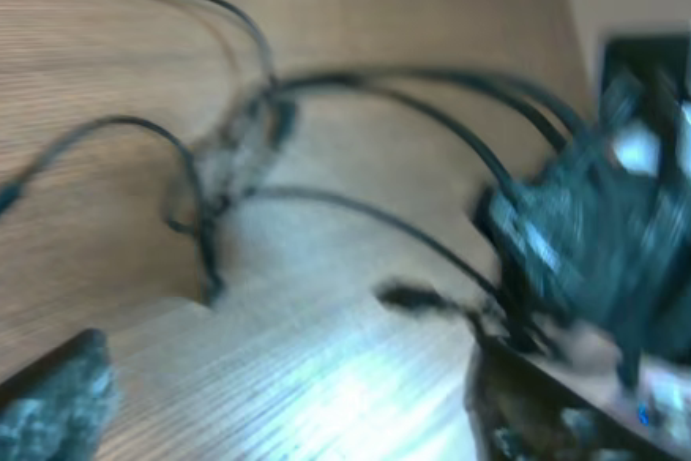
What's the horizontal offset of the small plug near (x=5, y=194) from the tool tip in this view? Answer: My estimate is 13.0 cm to the left.
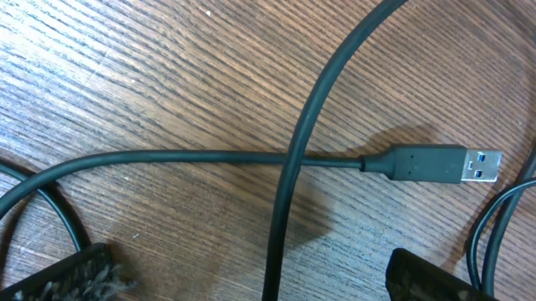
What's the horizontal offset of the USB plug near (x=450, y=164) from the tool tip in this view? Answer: My estimate is 7.5 cm to the right.
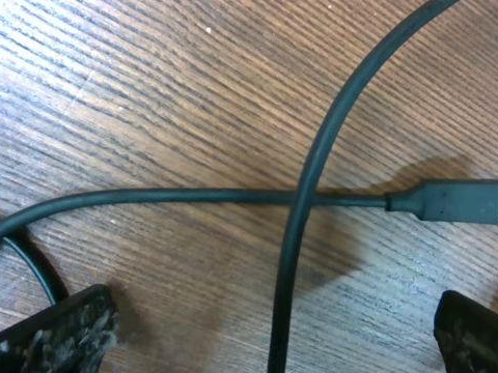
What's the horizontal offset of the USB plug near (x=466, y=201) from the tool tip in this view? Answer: My estimate is 6.3 cm to the right.
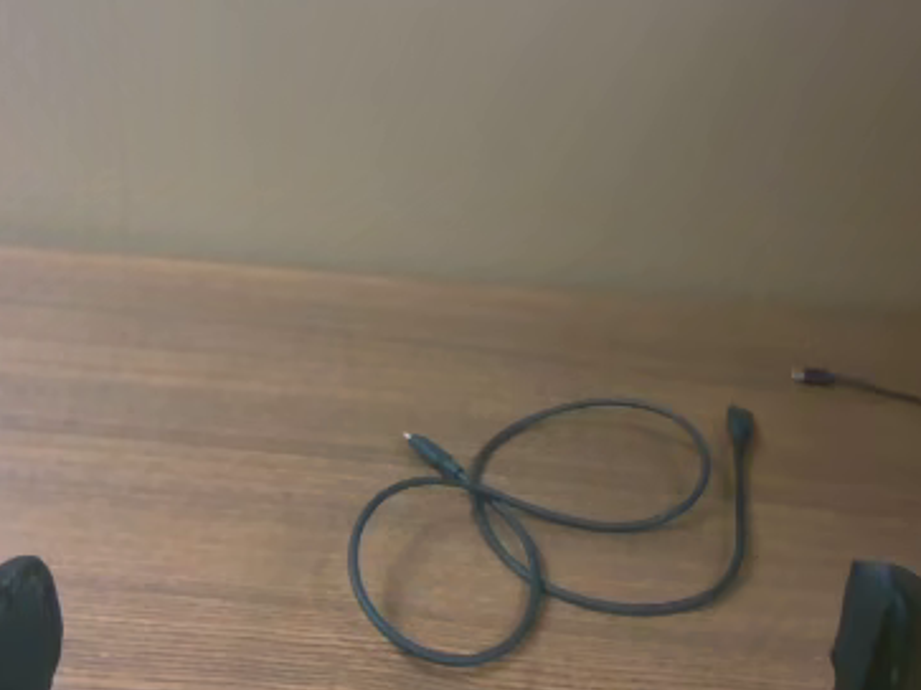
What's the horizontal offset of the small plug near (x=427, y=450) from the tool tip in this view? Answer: My estimate is 2.0 cm to the left.
